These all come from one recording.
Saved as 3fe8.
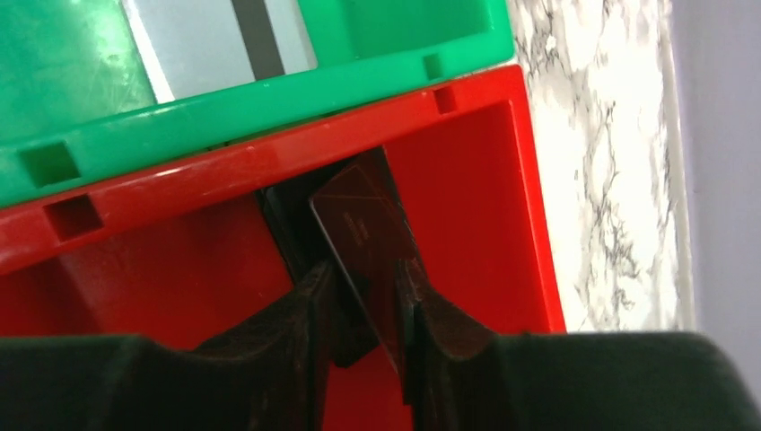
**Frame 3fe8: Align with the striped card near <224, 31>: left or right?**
left

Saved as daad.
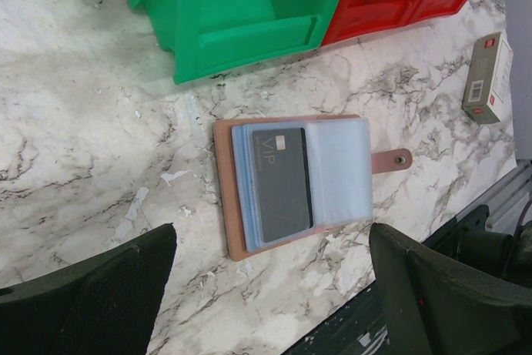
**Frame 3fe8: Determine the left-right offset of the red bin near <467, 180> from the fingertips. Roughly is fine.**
0.04 m to the right

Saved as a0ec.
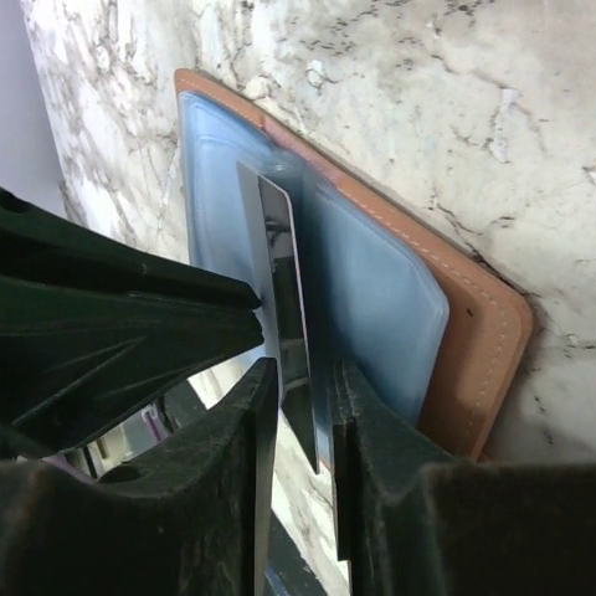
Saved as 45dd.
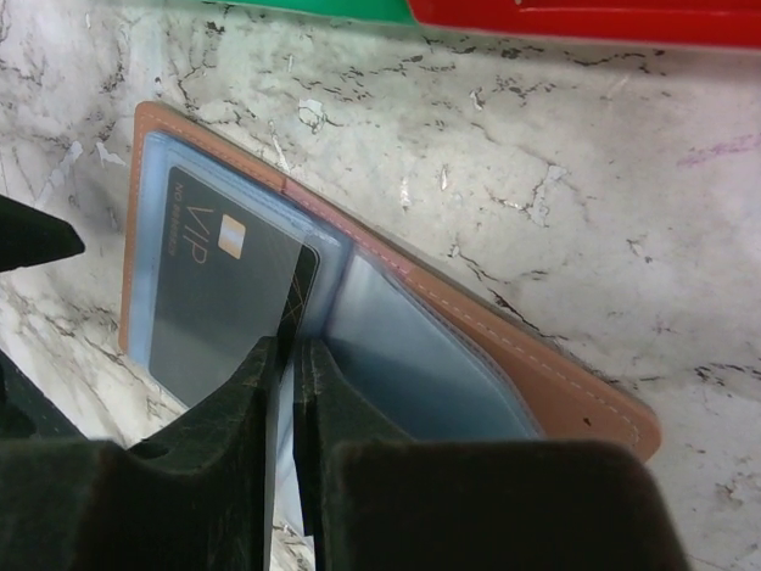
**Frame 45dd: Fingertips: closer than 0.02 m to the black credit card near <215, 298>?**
no

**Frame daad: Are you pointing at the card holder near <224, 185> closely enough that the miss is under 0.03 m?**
no

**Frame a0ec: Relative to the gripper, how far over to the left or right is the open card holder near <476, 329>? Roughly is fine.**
0.03 m to the right

